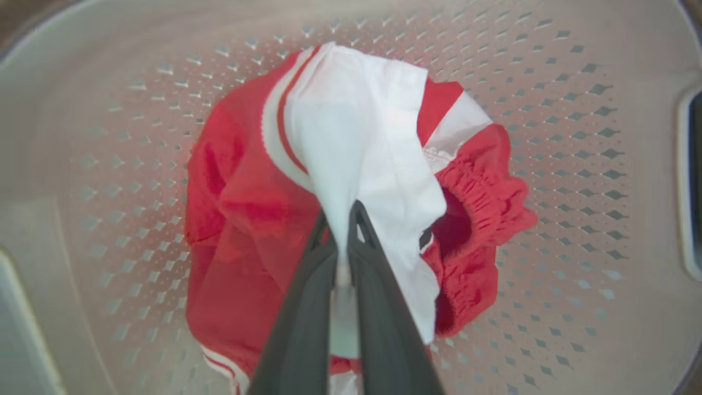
Prompt: Is it the surface at [561, 37] or the perforated basket wall located at [548, 137] that's closer to the camera?
Response: The surface at [561, 37] and the perforated basket wall located at [548, 137] differ in depth, and the closer of them is the surface at [561, 37].

Prompt: Is it the surface at [145, 356] or the surface at [56, 181] that's closer to the camera?
Response: The surface at [145, 356] and the surface at [56, 181] differ in depth, and the closer of them is the surface at [56, 181].

Prompt: Is it the surface at [449, 81] or the surface at [442, 173] that's closer to the camera?
Response: The surface at [449, 81] and the surface at [442, 173] differ in depth, and the closer of them is the surface at [442, 173].

Prompt: Is it the surface at [116, 360] or the surface at [618, 305] that's closer to the camera?
Response: The surface at [116, 360] and the surface at [618, 305] differ in depth, and the closer of them is the surface at [116, 360].

Prompt: Q: distance between the perforated basket wall located at [548, 137] and the surface at [618, 305]? A rough figure will do.
Response: The actual distance between the perforated basket wall located at [548, 137] and the surface at [618, 305] is close to 11 centimetres.

Prompt: Measure the straight-line distance from the surface at [145, 356] to the surface at [56, 181]. A rough figure will do.
Response: Measured in 3D, the distance from the surface at [145, 356] to the surface at [56, 181] is 9 centimetres.

Prompt: What is the true 3D distance from the surface at [116, 360] to the surface at [442, 173]? A rough figure will do.
Response: In the real scene, the surface at [116, 360] and the surface at [442, 173] are separated by 17 centimetres, point to point.

